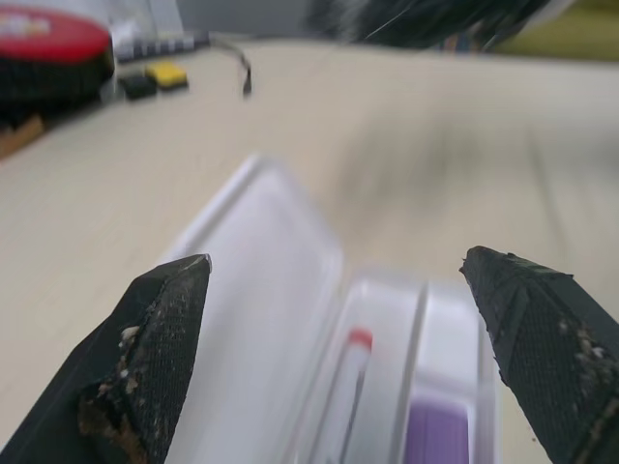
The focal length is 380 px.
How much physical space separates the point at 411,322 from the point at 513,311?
14.1cm

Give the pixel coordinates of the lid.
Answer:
(260,281)

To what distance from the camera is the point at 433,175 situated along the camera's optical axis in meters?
0.331

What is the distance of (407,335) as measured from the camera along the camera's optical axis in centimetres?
21.2

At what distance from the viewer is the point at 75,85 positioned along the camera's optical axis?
0.416 meters

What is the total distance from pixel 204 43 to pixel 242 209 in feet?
1.840

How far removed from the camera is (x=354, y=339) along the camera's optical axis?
0.689 ft

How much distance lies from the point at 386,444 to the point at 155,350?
142 millimetres

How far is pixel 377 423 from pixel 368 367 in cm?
2.8

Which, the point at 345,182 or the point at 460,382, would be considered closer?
the point at 460,382

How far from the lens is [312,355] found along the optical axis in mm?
203

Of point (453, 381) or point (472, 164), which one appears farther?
point (472, 164)

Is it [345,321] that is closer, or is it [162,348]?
[162,348]

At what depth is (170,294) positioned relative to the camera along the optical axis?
0.076 metres

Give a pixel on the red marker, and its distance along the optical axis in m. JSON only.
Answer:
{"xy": [349, 378], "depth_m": 0.194}

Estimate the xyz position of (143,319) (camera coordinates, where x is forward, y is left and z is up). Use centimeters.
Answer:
(6.6, 2.9, -1.5)

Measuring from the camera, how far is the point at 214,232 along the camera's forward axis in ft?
0.549

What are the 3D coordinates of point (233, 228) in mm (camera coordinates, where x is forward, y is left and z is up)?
(177, 35, 3)

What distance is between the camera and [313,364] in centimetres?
20.0
